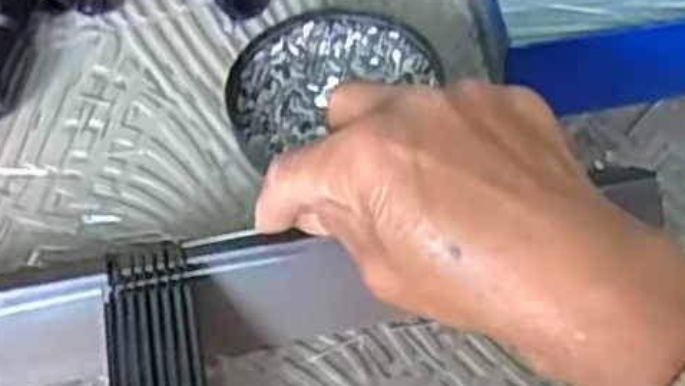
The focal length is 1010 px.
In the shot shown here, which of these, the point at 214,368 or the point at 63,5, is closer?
the point at 214,368

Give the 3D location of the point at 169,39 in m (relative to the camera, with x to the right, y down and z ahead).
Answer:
(-0.072, -0.066, 0.449)

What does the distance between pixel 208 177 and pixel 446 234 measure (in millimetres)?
155

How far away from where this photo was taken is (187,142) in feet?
1.359

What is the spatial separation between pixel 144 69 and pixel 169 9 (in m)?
0.035

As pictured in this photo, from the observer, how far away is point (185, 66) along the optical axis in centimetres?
44.0

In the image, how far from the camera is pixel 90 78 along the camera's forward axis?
0.437 meters

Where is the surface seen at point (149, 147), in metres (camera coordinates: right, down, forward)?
(-0.074, -0.018, 0.415)

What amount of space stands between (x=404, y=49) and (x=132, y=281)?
0.491 ft

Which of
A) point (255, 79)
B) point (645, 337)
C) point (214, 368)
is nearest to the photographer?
point (645, 337)

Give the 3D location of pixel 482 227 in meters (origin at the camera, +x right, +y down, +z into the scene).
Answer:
(0.038, 0.009, 0.269)

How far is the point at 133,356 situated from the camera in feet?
1.097

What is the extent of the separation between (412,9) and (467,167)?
0.614 ft

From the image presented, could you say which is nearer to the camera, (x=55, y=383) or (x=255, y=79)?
(x=55, y=383)

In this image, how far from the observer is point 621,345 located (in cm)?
25.6

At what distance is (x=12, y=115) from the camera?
16.87 inches

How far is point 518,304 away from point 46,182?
0.710 feet

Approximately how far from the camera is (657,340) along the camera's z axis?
254mm

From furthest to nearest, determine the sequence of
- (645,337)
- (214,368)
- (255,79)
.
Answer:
(255,79) > (214,368) > (645,337)

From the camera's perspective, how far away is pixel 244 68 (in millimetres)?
419

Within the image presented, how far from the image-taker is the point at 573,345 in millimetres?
261

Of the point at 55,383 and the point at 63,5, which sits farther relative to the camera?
the point at 63,5

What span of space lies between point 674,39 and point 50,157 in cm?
24.9
